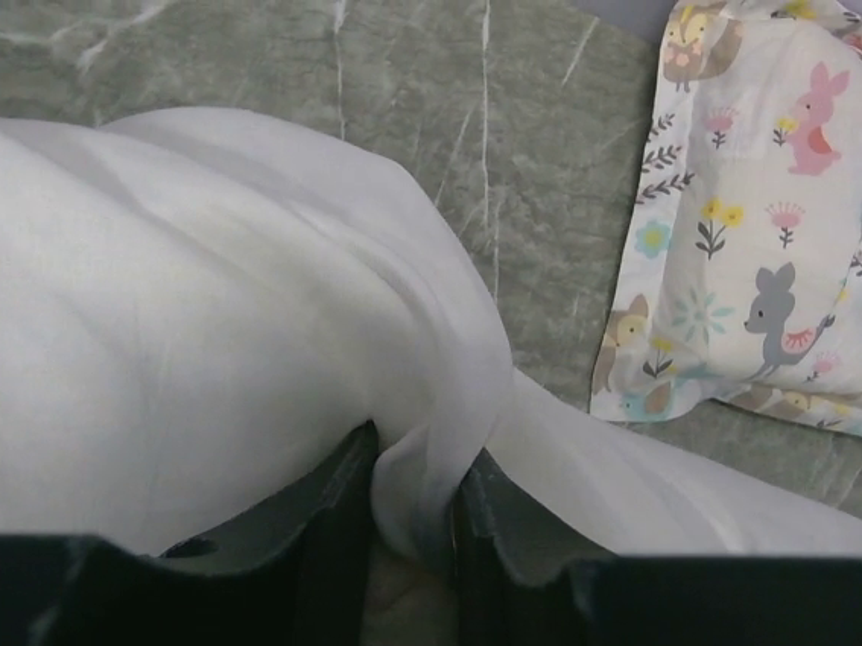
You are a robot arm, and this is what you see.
<question>How far must the jaws travel forward to reach the level of the pillow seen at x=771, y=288? Measure in cm. Leave out the unit.</question>
<answer>20.7</answer>
<question>how far sideways is the pillow from the tool tip
Measure in cm. Leave out the unit. Count right as positive.</question>
<answer>+22.1</answer>
